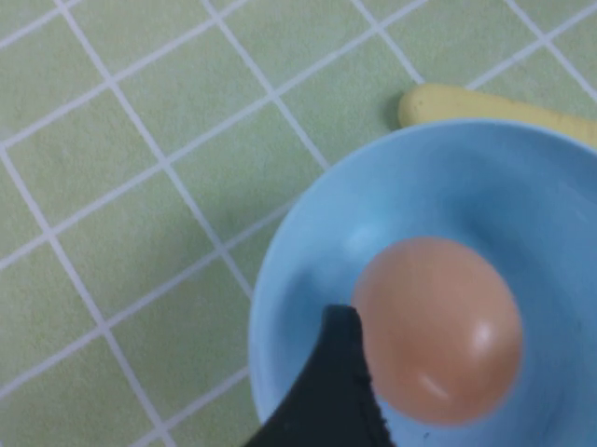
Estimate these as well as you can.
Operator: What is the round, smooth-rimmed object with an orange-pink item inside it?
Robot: It's a bowl.
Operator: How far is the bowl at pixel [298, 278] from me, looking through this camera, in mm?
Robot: 189 millimetres.
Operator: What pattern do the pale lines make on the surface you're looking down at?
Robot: A grid of squares
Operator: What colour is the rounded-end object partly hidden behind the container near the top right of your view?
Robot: It's pale yellow.
